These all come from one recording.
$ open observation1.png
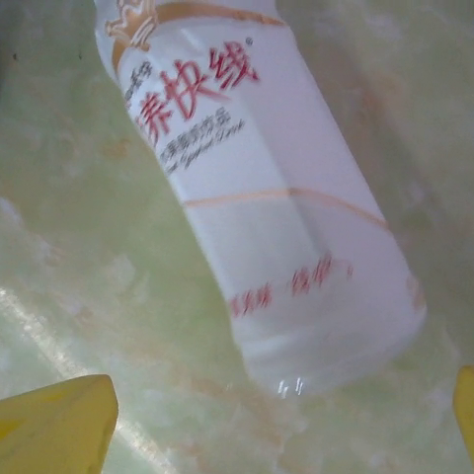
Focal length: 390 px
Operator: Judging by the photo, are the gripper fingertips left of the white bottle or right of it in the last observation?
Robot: left
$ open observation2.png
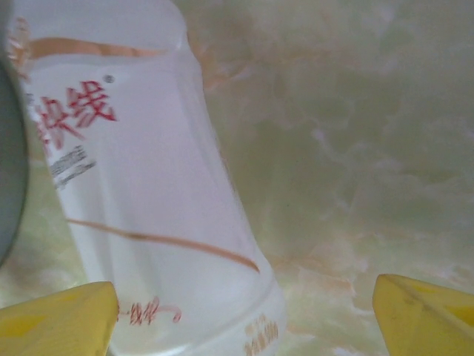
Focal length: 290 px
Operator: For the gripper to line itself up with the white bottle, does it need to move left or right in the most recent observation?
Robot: left
